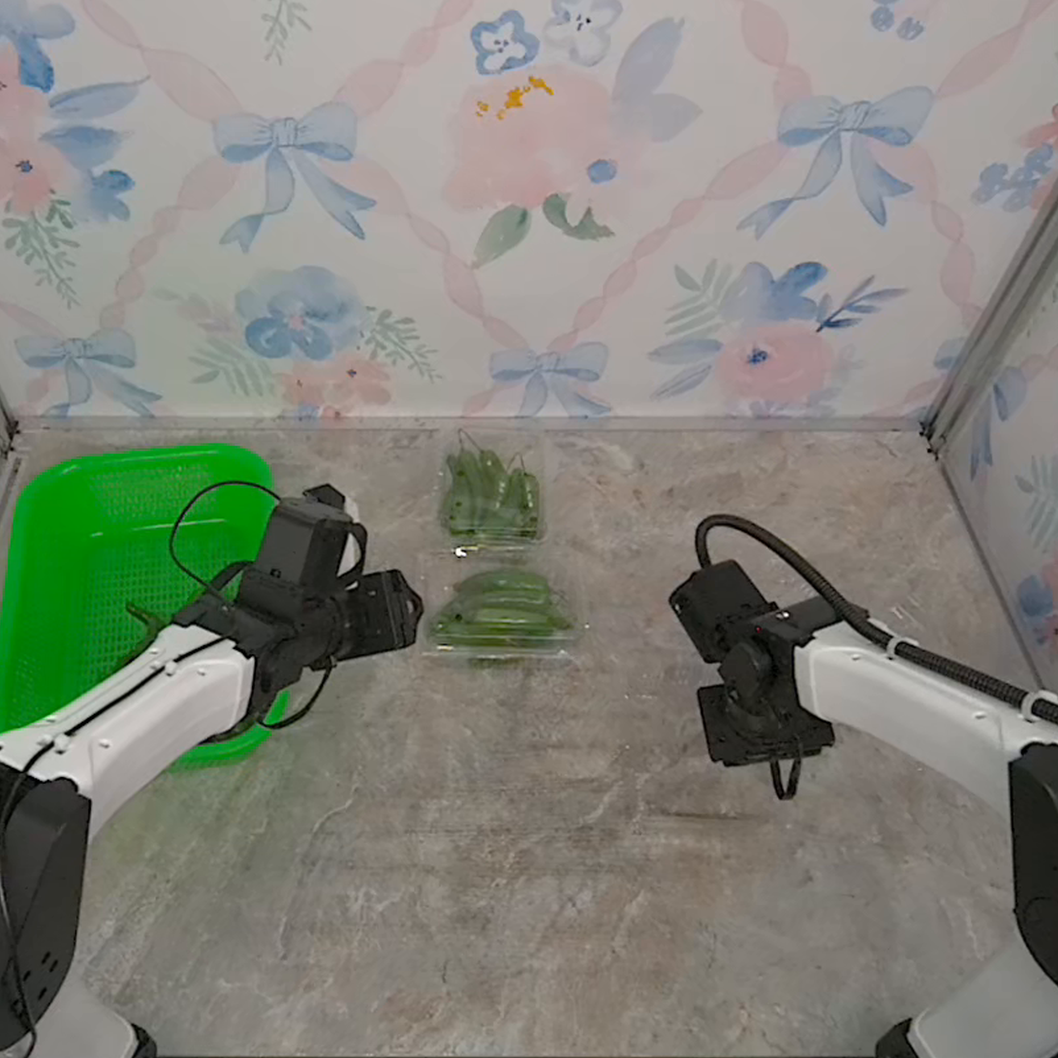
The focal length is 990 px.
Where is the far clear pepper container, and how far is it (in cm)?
(492, 504), 111.2 cm
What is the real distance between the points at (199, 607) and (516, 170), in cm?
58.9
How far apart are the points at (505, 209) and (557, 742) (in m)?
0.553
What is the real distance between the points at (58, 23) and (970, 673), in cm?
89.7
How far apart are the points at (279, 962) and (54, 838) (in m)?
0.451
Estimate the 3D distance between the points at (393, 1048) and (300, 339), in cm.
75.2
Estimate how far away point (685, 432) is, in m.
1.230
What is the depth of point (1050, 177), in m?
1.005
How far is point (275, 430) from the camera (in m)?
1.235
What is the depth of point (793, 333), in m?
1.163
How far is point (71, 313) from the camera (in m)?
1.135
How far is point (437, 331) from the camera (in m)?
1.161
